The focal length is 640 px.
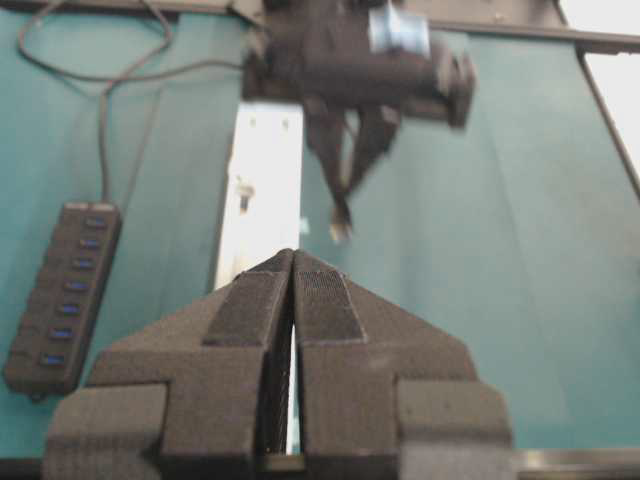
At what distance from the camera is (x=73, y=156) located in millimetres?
580

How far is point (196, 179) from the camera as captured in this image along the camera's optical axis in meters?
0.57

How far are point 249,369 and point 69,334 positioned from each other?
0.39 metres

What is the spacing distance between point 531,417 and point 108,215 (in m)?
0.35

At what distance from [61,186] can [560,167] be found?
1.510 ft

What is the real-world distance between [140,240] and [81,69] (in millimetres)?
252

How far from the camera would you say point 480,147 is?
2.033ft

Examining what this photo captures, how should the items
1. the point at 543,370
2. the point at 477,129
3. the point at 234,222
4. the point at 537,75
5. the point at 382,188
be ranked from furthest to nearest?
the point at 537,75 > the point at 477,129 > the point at 382,188 > the point at 234,222 > the point at 543,370

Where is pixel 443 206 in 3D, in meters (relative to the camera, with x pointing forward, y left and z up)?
(0.565, -0.120, 0.027)

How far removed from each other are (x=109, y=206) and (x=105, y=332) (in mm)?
112

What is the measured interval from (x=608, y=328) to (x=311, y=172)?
27.9 centimetres

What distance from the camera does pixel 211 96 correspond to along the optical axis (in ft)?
2.12

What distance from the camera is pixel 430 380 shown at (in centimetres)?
8.0

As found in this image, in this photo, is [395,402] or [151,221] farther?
[151,221]

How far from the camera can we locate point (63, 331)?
17.28 inches

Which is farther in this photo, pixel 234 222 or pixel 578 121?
pixel 578 121

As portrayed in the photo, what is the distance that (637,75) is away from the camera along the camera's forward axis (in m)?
0.72

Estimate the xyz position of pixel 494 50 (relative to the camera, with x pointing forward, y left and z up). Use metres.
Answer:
(0.734, -0.215, 0.215)

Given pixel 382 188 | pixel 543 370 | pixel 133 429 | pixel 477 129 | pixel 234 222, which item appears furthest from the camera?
pixel 477 129

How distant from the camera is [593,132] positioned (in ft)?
2.12

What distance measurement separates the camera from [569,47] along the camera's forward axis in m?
0.75

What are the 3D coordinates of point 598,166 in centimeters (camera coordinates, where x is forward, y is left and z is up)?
(61.4, -28.0, 6.8)

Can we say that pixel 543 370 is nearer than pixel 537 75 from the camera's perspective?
Yes
